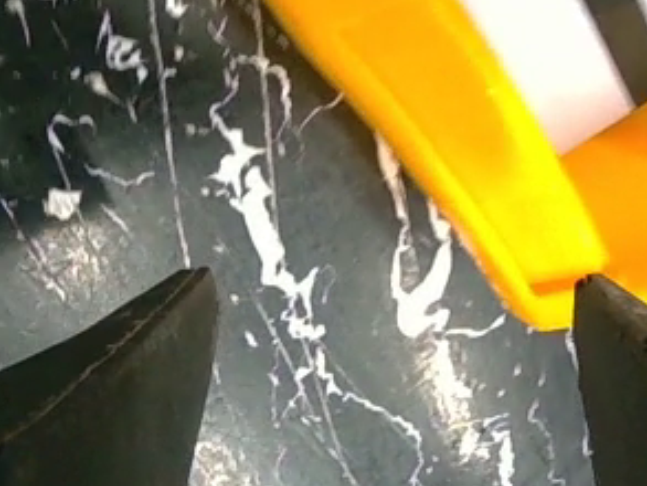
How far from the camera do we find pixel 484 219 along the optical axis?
0.592 ft

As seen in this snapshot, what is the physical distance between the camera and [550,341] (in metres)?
0.27

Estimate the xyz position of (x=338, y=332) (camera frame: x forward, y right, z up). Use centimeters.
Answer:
(21.6, 0.4, -2.2)

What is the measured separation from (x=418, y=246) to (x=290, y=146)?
5.0 cm

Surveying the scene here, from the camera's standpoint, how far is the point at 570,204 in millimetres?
177

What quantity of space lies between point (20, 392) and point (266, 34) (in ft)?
0.33

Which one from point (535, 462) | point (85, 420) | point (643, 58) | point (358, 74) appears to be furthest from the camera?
point (535, 462)

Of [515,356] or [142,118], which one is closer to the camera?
[142,118]

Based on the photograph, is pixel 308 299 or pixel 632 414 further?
pixel 308 299

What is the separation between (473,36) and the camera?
146mm

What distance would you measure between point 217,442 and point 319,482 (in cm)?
3.8

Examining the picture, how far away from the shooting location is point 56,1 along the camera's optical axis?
0.15m

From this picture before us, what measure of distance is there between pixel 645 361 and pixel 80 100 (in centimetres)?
10.8

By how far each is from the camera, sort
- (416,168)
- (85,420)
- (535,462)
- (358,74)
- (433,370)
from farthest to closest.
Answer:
(535,462), (433,370), (416,168), (358,74), (85,420)

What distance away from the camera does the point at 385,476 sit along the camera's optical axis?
0.808 ft

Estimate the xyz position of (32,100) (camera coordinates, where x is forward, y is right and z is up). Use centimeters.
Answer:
(15.4, -5.1, 2.5)

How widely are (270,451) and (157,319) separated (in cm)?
10.8

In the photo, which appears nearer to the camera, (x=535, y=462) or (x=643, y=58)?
(x=643, y=58)

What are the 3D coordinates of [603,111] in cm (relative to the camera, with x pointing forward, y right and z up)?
(20.7, 7.0, 3.2)

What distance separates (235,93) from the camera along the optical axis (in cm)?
17.5

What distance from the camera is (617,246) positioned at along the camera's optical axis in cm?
19.7

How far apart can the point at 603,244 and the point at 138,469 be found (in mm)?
128

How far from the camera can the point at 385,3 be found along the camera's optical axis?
0.446ft
